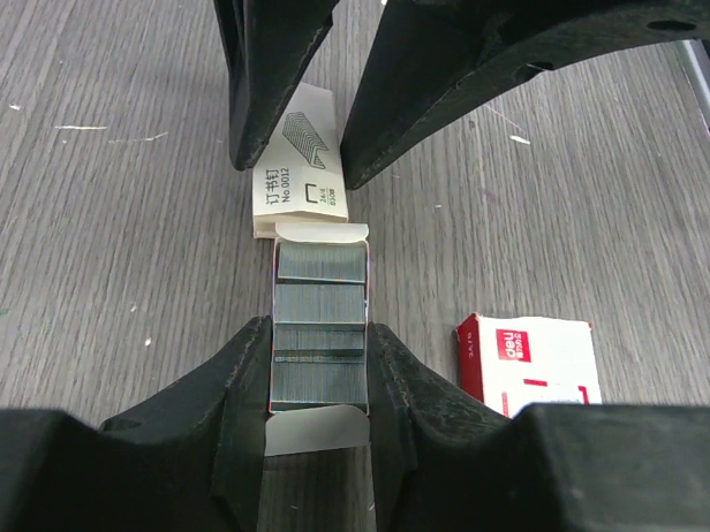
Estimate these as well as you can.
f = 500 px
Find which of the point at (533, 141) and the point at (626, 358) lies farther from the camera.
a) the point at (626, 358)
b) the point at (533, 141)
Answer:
b) the point at (533, 141)
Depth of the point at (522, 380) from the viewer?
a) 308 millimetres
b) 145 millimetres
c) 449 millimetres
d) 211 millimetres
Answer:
b) 145 millimetres
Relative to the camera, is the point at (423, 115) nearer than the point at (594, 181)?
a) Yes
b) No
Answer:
a) Yes
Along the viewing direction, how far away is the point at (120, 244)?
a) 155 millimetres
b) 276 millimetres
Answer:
a) 155 millimetres
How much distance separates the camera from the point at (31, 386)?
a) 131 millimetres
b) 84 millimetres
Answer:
a) 131 millimetres
